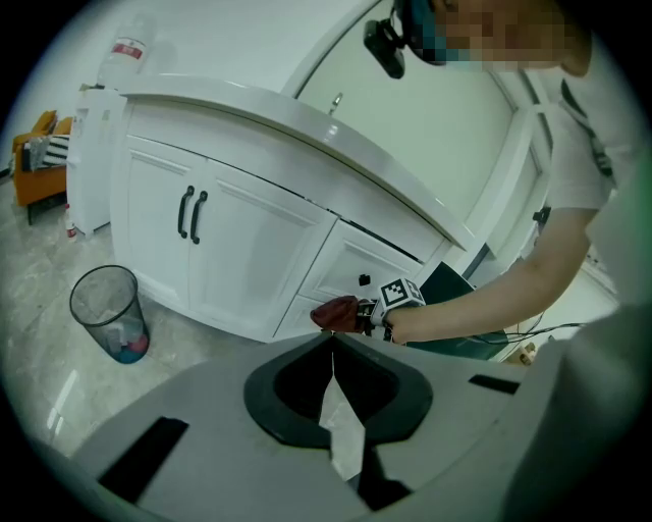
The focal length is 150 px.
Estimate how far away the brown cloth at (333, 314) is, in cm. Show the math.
Actual span: about 12.2 cm
Endpoints: (311, 314), (356, 314)
Span in pixels = 356 - 311 = 45 px
Depth = focal length * actual span / span in pixels = 150 * 12.2 / 45 = 40.7 cm
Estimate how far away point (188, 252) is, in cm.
28.9
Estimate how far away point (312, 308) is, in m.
0.409
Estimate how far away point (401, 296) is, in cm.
30.4
